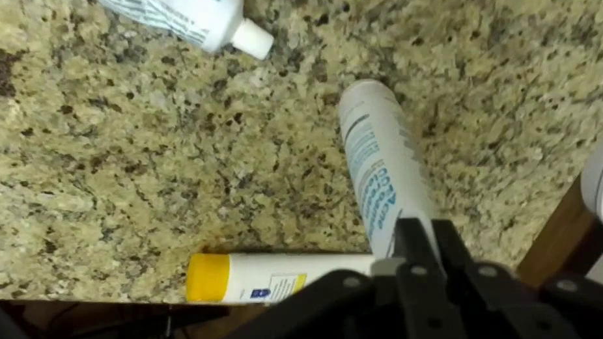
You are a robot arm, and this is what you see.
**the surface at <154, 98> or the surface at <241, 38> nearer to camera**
the surface at <241, 38>

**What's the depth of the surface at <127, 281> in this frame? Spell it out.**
thirty-seven centimetres

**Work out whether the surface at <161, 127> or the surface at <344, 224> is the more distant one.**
the surface at <344, 224>

